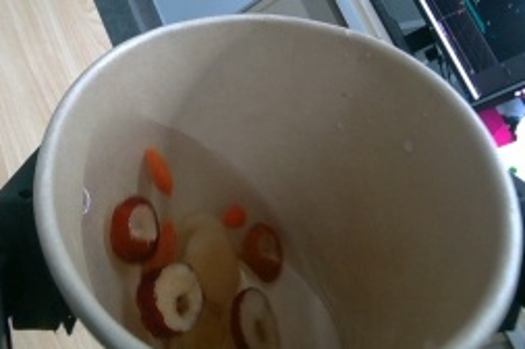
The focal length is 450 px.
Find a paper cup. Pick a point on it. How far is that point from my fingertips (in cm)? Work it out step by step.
Where the fingertips would meet: at (243, 150), depth ~ 11.2 cm
Paper cup: at (351, 125), depth ~ 10.2 cm
Forward = object depth - fingertip depth = 10.2 - 11.2 = -1.0 cm
Right of the fingertips ~ 2.4 cm
Down from the fingertips ~ -0.6 cm
Straight-line distance = sqrt(forward**2 + right**2 + down**2) = sqrt((-1.0)**2 + 2.4**2 + (-0.6)**2) = 2.7 cm
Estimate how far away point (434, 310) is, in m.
0.075
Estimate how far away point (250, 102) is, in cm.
11.2
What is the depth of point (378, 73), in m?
0.094
